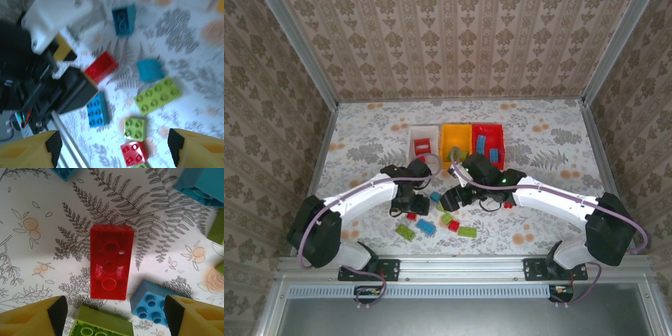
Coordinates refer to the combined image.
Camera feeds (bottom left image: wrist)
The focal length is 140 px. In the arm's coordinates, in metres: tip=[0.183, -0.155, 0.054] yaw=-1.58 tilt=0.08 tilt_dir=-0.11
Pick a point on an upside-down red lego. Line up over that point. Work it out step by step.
Upside-down red lego: at (111, 261)
Going straight down, the gripper lands at: (115, 281)
Gap right in the picture ≈ -0.002 m
Gap up in the picture ≈ 0.019 m
Picture right, in the arm's axes = (cos(yaw), sin(yaw)) = (cos(-1.58), sin(-1.58)) = (-0.009, -1.000)
Picture up, in the arm's axes = (-sin(yaw), cos(yaw)) = (1.000, -0.009)
Move = gap right × picture right + gap up × picture up = -0.002 × (-0.009, -1.000) + 0.019 × (1.000, -0.009) = (0.019, 0.002) m
Goal = tip + move = (0.183, -0.155) + (0.019, 0.002) = (0.202, -0.153) m
Length of the move = √(0.019² + 0.002²) = 0.019 m
Lined up before moving (within 0.02 m)? 0.019 < 0.02, so yes
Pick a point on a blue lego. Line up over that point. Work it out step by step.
Blue lego: at (154, 301)
Going straight down, the gripper lands at: (115, 281)
Gap right in the picture ≈ 0.035 m
Gap up in the picture ≈ -0.020 m
Picture right, in the arm's axes = (cos(yaw), sin(yaw)) = (cos(-1.58), sin(-1.58)) = (-0.009, -1.000)
Picture up, in the arm's axes = (-sin(yaw), cos(yaw)) = (1.000, -0.009)
Move = gap right × picture right + gap up × picture up = 0.035 × (-0.009, -1.000) + (-0.020) × (1.000, -0.009) = (-0.020, -0.035) m
Goal = tip + move = (0.183, -0.155) + (-0.020, -0.035) = (0.163, -0.190) m
Length of the move = √((-0.020)² + (-0.035)²) = 0.040 m
Lined up before moving (within 0.02 m)? 0.040 ≥ 0.02, so no
